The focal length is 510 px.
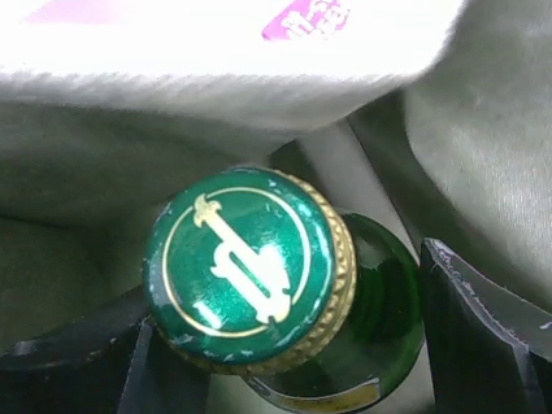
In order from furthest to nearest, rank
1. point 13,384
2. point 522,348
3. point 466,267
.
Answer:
point 466,267 → point 522,348 → point 13,384

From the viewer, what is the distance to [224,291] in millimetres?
71

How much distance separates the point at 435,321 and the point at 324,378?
0.096ft

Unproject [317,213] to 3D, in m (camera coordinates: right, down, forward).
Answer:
(0.006, 0.001, 0.076)

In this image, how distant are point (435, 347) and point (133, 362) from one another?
6.9 cm

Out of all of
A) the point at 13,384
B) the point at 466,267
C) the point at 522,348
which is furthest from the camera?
the point at 466,267

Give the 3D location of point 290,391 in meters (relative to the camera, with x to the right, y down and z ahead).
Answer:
(0.004, 0.045, 0.126)

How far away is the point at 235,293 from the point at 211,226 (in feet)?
0.035

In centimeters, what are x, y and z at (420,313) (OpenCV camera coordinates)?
(3.8, 2.8, 13.3)

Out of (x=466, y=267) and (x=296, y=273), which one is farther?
(x=466, y=267)

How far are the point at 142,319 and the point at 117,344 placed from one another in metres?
0.012

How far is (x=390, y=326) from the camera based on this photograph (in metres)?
0.122

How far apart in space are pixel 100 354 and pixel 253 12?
1.577 ft

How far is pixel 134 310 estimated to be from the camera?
0.096 m

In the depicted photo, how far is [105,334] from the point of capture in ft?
0.276

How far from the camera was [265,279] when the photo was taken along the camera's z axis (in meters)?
0.071

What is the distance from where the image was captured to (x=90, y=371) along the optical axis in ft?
0.216

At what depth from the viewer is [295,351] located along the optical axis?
0.071 metres

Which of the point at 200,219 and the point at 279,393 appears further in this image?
the point at 279,393

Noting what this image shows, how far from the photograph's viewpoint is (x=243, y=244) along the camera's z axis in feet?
0.237

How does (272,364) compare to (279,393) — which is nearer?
(272,364)

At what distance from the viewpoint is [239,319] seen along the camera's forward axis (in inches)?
2.75

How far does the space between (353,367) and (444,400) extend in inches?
0.85
